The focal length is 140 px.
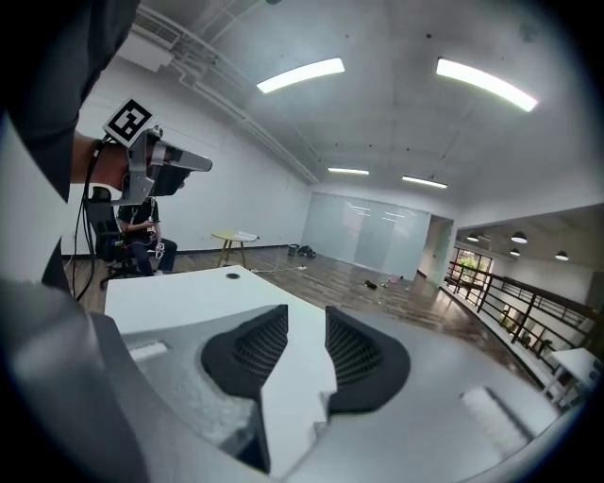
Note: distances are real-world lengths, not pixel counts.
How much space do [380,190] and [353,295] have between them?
3.511 metres

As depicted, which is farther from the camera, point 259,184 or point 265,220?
point 265,220

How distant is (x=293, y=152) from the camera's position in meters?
3.610

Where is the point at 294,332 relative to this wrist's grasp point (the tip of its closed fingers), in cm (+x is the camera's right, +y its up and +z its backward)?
(-2.5, -18.5, -22.9)

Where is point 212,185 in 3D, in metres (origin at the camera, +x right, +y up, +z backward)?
(-1.708, 1.008, -2.231)

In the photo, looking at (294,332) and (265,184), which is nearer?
(294,332)

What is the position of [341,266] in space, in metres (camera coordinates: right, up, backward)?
(0.956, -0.720, -3.966)

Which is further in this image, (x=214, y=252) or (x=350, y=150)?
(x=350, y=150)

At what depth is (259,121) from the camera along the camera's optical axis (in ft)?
7.908

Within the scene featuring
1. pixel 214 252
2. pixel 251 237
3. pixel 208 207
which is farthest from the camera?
pixel 214 252

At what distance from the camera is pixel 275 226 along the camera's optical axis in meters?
4.077

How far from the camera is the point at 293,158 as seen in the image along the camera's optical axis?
3176 mm

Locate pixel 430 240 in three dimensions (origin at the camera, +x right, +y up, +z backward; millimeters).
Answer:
(4509, 36, -4308)

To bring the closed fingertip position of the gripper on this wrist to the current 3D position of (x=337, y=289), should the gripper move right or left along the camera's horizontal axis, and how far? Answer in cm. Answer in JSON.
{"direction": "right", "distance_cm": 52.5}

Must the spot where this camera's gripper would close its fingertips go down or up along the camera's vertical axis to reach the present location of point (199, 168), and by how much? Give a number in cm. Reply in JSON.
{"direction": "up", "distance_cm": 18.0}

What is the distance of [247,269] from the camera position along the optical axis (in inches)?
91.84

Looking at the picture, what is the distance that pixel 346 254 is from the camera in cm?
459.7

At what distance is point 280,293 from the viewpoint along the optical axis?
0.512 meters

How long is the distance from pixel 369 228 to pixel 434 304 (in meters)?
2.746

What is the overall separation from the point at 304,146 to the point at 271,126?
1.215 metres

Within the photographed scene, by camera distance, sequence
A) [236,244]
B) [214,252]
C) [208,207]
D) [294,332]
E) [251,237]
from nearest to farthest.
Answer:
[294,332]
[251,237]
[208,207]
[214,252]
[236,244]

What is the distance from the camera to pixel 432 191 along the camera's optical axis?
3401 mm

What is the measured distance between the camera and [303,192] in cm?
480.4

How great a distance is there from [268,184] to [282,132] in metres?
1.368

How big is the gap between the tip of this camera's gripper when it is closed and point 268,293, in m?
0.430

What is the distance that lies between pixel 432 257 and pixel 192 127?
273.90 inches

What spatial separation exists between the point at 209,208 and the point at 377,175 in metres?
4.697
